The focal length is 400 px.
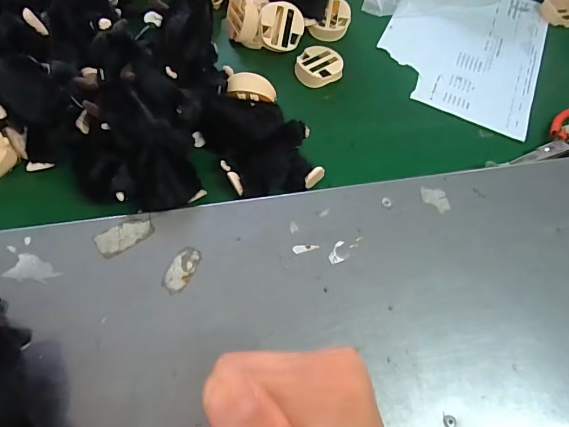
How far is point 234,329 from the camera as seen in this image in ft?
1.048

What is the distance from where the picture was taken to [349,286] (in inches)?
13.60

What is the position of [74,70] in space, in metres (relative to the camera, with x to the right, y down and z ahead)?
(-0.199, -0.135, 0.375)

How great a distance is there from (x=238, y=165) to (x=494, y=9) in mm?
469

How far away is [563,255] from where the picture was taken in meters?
0.369

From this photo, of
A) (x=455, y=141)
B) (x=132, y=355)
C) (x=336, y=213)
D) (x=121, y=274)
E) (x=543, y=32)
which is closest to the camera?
(x=132, y=355)

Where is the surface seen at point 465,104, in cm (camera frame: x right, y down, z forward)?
(22.4, -13.5, 49.1)

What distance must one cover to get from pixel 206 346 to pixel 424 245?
0.700ft

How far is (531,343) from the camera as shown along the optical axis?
1.082ft

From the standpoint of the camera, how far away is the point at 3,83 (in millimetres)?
349

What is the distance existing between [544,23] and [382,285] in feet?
1.648

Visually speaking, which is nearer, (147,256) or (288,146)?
(147,256)

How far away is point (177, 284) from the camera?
334mm

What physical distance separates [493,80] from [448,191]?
21.8 centimetres

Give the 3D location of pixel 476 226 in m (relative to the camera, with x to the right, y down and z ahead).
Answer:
(0.184, 0.013, 0.378)

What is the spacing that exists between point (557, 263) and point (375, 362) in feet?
0.657

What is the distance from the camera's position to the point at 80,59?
1.275ft

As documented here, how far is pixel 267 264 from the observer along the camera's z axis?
0.350 metres

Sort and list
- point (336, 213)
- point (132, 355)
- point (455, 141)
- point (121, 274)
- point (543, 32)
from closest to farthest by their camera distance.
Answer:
point (132, 355), point (121, 274), point (336, 213), point (455, 141), point (543, 32)

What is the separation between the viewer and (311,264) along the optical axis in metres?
0.352

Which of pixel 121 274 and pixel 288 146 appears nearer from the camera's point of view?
pixel 121 274

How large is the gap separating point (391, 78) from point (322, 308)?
319 mm

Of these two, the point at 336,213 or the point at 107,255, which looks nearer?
the point at 107,255
